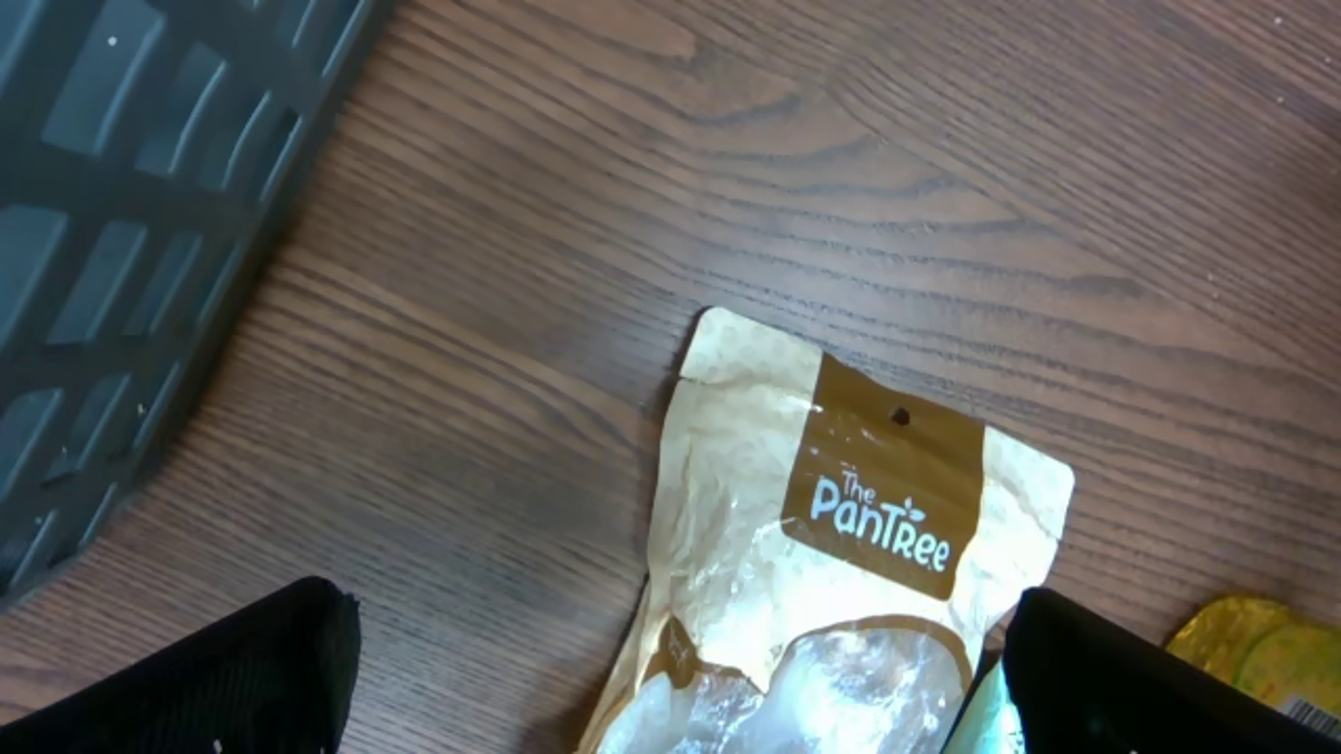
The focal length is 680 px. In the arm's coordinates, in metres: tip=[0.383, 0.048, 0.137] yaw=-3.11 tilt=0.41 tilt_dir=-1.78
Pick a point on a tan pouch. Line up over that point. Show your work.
Tan pouch: pixel (860, 516)
Spot straight below the gripper: (625, 451)
Offset right in the image: about 0.073 m
Offset up in the image: about -0.016 m
Image right, in the arm's axes = (cos(yaw), sin(yaw)) = (cos(-3.11), sin(-3.11)) = (-1.000, -0.032)
Image up, in the arm's axes = (-sin(yaw), cos(yaw)) = (0.032, -1.000)
Move = offset right * image right + offset up * image up = 0.073 * (-1.000, -0.032) + (-0.016) * (0.032, -1.000) = (-0.074, 0.014) m
New position = tip + move = (0.383, 0.048) + (-0.074, 0.014) = (0.309, 0.062) m
Length of the move = sqrt((-0.074)^2 + 0.014^2) = 0.075 m
Lined up to begin with (within 0.02 m)? 0.075 >= 0.02, so no
